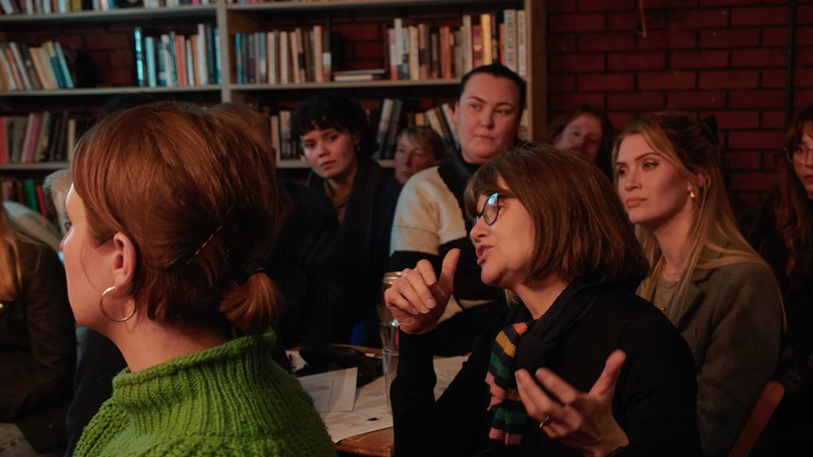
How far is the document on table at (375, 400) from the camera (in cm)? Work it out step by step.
Endpoints: (328, 433), (466, 357)
True size ≈ 39.5 cm
Apparent size = √((466 − 328)² + (433 − 357)²) = 158 px
Focal length ≈ 870 px
Distance from the camera = focal length × true size ÷ apparent size = 870 × 39.5 ÷ 158 = 217.5 cm
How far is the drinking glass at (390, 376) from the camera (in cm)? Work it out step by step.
Endpoints: (390, 347), (390, 414)
True size ≈ 16.4 cm
Apparent size = 414 − 347 = 67 px
Distance from the camera = focal length × true size ÷ apparent size = 870 × 16.4 ÷ 67 = 213.0 cm
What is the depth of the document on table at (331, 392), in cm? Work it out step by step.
Endpoints: (297, 379), (357, 368)
True size ≈ 16.2 cm
Apparent size = √((357 − 297)² + (379 − 368)²) = 61 px
Distance from the camera = focal length × true size ÷ apparent size = 870 × 16.2 ÷ 61 = 231.0 cm
